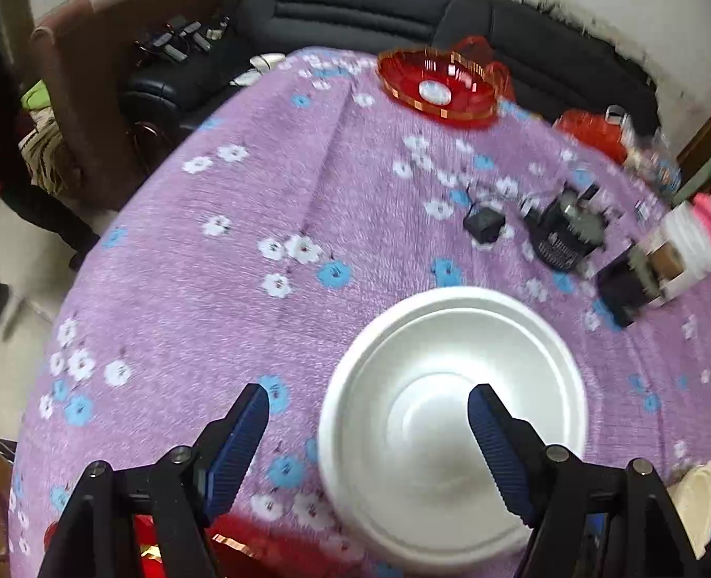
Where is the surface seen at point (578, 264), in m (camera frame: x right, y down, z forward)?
(0.223, -0.027, 0.267)

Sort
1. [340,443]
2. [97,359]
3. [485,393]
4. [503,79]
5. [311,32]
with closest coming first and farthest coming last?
1. [485,393]
2. [340,443]
3. [97,359]
4. [503,79]
5. [311,32]

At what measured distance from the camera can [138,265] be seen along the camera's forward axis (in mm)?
202

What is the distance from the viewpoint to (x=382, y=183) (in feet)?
0.90

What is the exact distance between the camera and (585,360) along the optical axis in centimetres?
22.0

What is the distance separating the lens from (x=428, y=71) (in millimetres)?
369

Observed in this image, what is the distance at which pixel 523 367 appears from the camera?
0.546 ft

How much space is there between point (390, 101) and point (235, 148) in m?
0.19

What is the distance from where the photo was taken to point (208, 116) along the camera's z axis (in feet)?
2.72

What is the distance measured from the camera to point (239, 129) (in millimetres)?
280

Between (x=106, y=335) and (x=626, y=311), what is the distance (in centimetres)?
44.1

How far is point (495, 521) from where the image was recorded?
0.13 m

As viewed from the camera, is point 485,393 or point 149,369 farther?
point 149,369

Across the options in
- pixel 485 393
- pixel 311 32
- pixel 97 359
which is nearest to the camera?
pixel 485 393

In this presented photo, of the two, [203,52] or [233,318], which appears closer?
[233,318]

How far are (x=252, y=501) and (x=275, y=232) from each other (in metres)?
0.18

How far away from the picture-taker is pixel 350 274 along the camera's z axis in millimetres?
229

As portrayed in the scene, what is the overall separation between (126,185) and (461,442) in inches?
55.95

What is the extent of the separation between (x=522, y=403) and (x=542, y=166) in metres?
0.30

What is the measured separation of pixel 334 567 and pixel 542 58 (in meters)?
1.41

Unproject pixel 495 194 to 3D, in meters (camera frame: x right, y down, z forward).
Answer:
(0.137, -0.095, 0.288)

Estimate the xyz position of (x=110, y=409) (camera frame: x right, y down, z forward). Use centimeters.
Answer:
(-16.3, 7.6, 15.5)

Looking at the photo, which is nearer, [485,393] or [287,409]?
[485,393]
